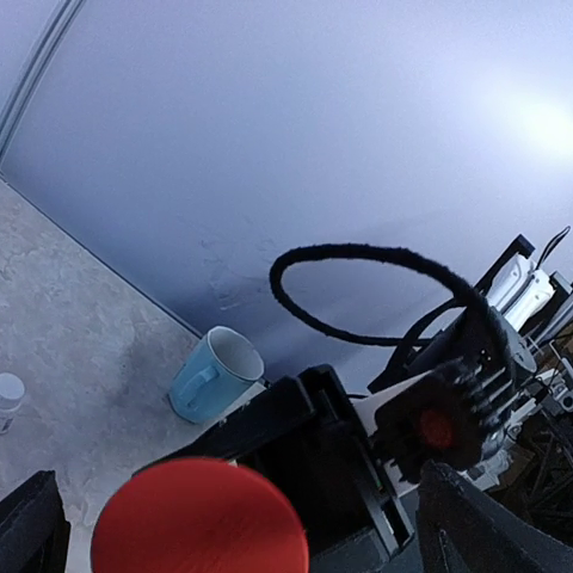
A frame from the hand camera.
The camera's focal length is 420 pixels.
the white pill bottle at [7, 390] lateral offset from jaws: 7.7 in left
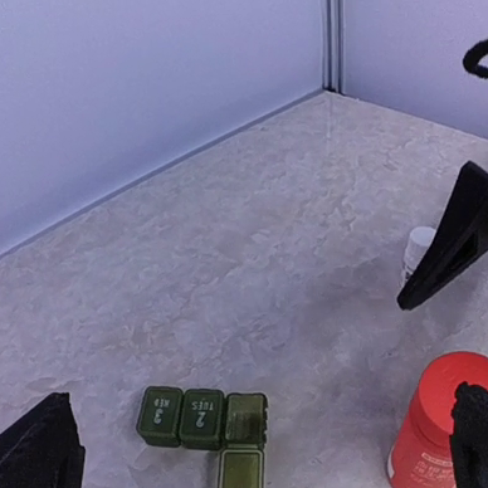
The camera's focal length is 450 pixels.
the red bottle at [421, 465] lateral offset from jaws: 3.4 in right
